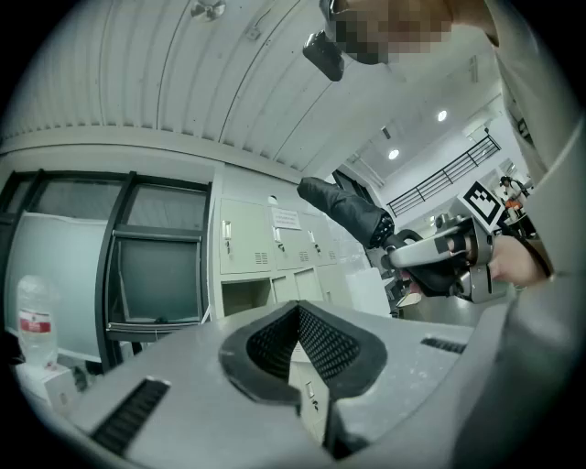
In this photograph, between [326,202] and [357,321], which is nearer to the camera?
[357,321]

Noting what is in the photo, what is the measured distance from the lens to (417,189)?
4204mm

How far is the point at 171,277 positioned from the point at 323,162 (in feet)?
7.045

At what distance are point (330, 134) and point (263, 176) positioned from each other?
3.449ft

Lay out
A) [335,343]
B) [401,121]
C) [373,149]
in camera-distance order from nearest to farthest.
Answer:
[335,343] < [401,121] < [373,149]

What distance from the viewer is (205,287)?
1.050 m

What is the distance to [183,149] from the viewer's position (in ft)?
3.533

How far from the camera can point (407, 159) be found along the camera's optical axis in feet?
14.513

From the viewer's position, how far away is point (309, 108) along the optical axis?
3.971 feet

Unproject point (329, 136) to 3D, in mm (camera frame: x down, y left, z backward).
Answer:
(-1277, -461, -1568)

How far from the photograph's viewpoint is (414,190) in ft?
14.291

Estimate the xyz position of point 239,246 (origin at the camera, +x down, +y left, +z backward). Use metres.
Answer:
(0.069, 0.271, -0.658)

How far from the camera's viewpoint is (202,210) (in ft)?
4.655

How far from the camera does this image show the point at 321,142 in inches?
65.00

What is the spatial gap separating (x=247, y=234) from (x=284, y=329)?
2.211 ft

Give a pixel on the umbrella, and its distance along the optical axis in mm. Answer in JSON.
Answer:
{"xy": [352, 210], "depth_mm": 220}

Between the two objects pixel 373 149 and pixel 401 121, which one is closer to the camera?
pixel 401 121

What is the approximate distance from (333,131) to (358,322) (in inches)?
80.28
